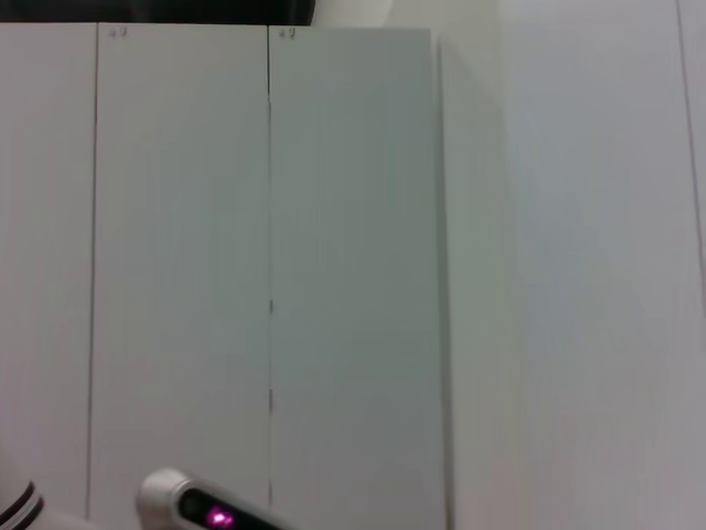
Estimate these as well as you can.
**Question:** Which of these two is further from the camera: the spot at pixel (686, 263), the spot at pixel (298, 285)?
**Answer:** spot at pixel (298, 285)

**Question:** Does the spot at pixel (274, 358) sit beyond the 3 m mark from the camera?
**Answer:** Nope

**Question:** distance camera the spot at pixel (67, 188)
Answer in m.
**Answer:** 1.47

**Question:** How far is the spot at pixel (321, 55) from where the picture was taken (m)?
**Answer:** 1.57

